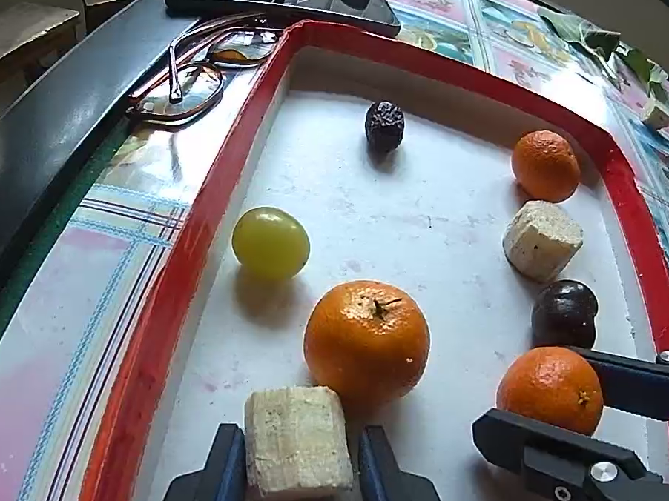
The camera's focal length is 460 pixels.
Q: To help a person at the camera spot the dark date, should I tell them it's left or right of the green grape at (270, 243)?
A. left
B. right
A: B
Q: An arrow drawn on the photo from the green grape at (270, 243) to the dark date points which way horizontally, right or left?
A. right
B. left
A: A
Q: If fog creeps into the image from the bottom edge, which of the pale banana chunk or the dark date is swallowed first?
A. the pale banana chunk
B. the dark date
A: A
